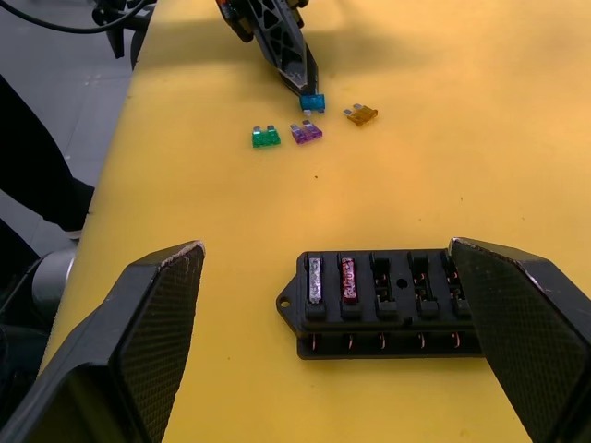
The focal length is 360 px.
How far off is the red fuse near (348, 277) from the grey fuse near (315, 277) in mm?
About 16mm
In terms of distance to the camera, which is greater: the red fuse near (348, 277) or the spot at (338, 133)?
The spot at (338, 133)
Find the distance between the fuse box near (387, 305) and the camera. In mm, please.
About 166mm
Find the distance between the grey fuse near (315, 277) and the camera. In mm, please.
About 173mm
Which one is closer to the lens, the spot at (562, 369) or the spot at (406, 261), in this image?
The spot at (562, 369)
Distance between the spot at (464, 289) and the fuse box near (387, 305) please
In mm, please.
About 70mm
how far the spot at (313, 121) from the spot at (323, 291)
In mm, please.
About 154mm
